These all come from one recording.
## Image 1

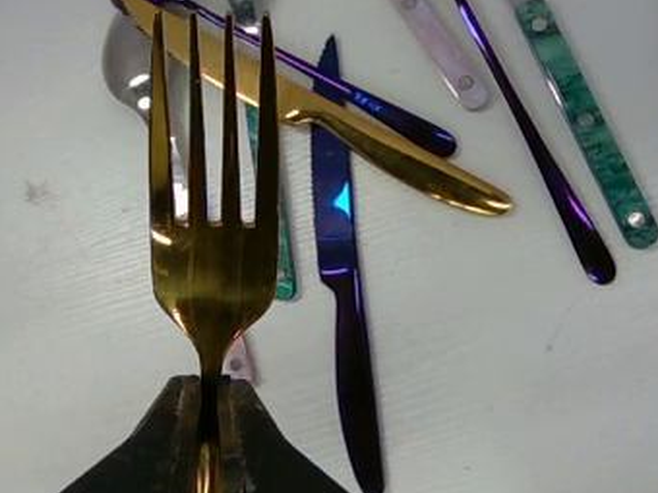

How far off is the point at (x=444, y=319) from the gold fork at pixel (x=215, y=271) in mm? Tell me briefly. Around 218mm, point to point.
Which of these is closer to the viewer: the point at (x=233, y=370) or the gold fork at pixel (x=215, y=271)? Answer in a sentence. Pretty sure it's the gold fork at pixel (x=215, y=271).
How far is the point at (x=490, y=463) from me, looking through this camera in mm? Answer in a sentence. I'd say 339mm.
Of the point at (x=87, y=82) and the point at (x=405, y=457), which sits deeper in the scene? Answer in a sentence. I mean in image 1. The more distant is the point at (x=87, y=82).
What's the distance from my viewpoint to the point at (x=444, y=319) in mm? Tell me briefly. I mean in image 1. About 349mm.
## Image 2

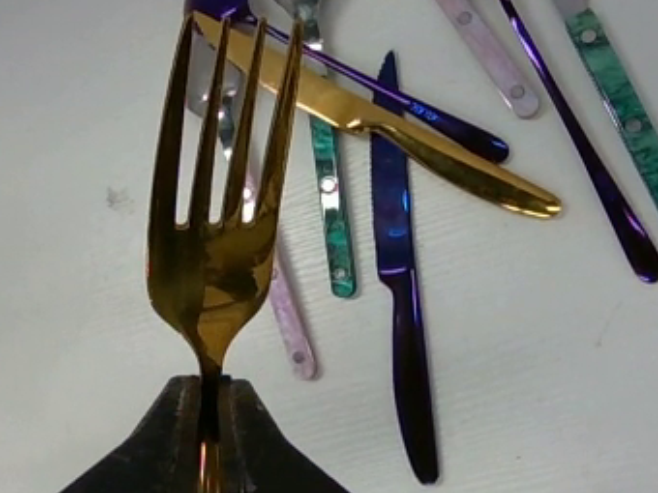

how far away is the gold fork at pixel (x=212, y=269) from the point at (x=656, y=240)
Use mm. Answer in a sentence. They're about 262mm apart.
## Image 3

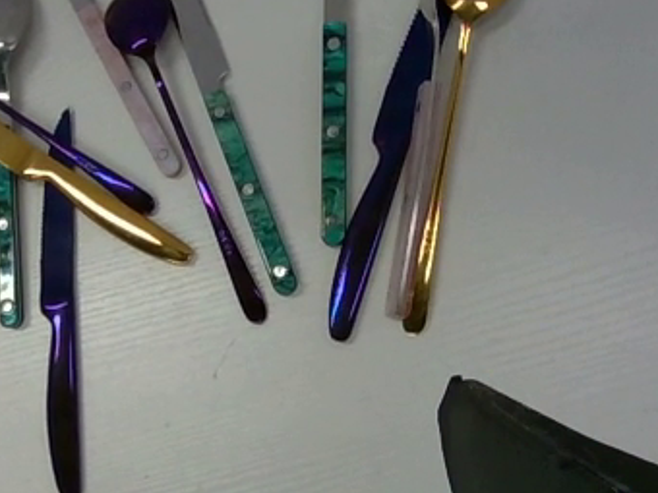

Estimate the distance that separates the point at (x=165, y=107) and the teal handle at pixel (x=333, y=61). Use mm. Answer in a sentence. It's about 90mm.
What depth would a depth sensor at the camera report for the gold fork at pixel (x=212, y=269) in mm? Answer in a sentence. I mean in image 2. Its depth is about 148mm.
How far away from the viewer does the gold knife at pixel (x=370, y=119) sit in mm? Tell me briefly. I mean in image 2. About 391mm from the camera.
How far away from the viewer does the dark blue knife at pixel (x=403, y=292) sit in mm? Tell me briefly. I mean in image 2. Estimated at 383mm.
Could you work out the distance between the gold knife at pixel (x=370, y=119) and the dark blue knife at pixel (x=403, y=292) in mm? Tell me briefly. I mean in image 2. About 88mm, straight-line.
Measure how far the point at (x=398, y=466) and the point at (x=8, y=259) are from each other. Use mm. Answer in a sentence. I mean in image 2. That's roughly 276mm.
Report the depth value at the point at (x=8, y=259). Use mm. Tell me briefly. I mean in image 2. 470mm, roughly.
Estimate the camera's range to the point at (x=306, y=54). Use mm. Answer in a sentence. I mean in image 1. Its depth is about 373mm.
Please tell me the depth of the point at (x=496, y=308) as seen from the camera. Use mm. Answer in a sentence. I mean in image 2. I'd say 372mm.
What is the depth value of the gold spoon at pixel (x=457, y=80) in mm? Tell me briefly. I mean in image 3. Roughly 387mm.
